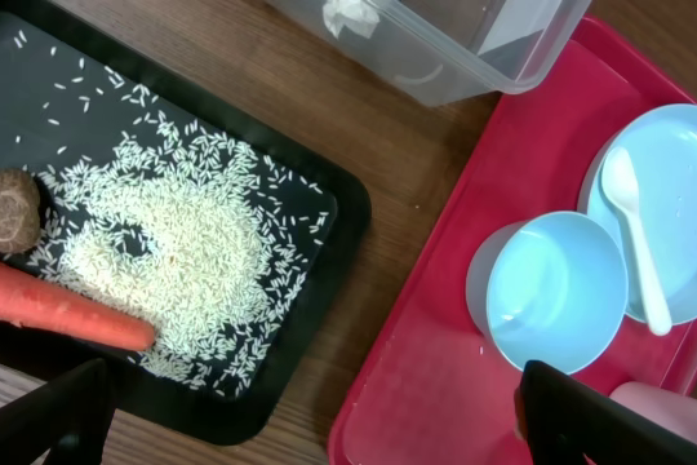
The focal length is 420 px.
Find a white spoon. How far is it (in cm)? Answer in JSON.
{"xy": [621, 189], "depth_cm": 33.8}
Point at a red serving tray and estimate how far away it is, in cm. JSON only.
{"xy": [426, 413], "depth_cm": 33.0}
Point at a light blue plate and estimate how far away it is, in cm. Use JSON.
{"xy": [675, 140], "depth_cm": 36.2}
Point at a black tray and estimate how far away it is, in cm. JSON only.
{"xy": [222, 420], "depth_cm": 28.5}
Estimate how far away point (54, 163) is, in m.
0.26
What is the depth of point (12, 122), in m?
0.25
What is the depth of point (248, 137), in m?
0.27
